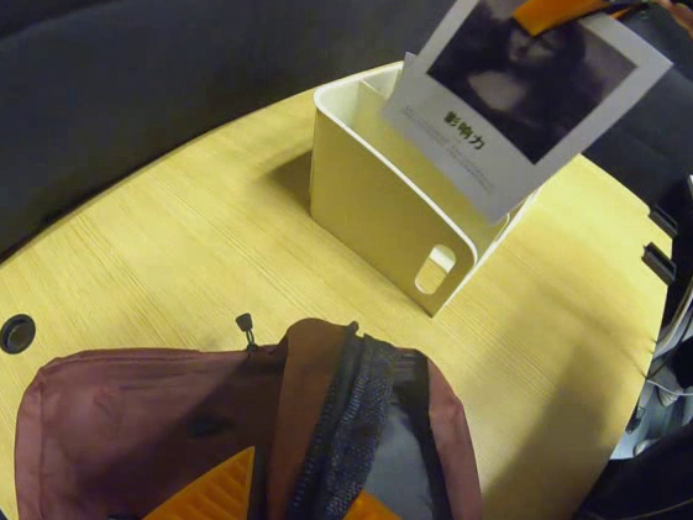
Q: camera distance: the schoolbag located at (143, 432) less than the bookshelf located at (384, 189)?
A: yes
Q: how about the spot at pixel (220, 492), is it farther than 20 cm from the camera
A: no
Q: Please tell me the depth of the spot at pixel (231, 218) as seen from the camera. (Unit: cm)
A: 49.0 cm
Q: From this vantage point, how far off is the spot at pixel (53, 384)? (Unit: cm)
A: 22.9 cm
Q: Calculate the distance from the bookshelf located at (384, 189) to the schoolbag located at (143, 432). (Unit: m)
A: 0.329 m
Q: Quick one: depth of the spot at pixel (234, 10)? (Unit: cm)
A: 36.4 cm
